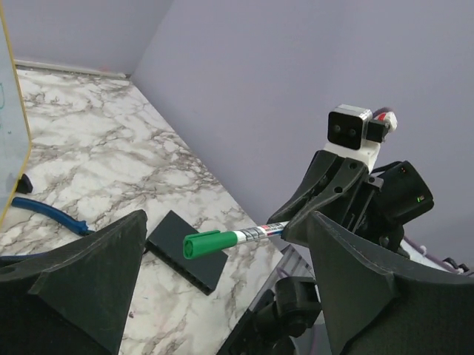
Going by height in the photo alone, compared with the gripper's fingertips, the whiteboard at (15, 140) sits higher.
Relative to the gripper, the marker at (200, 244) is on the left.
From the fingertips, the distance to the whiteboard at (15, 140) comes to 427mm.
